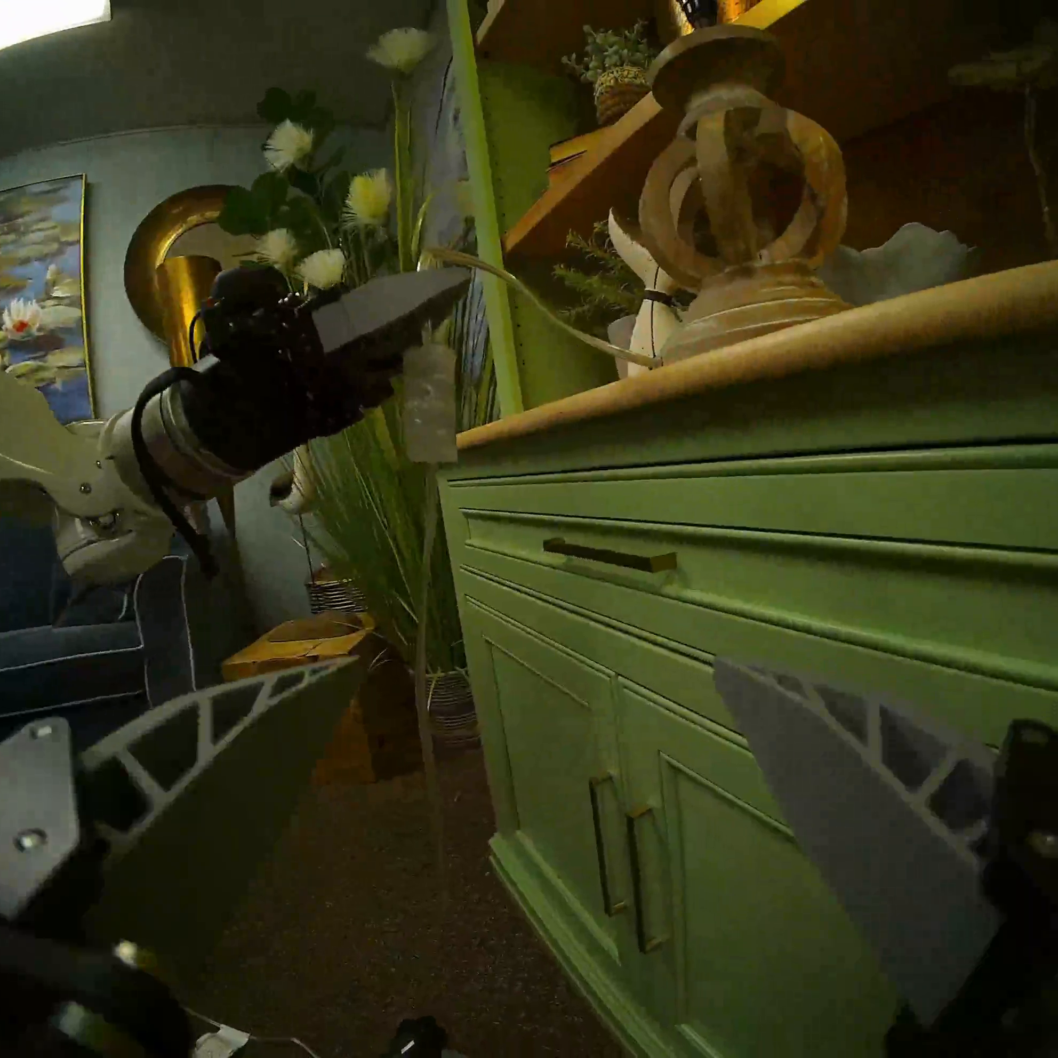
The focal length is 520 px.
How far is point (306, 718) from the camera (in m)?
0.088
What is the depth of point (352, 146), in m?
2.116
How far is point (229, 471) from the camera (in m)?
0.294
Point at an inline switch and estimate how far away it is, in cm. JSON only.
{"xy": [431, 402], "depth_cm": 27.2}
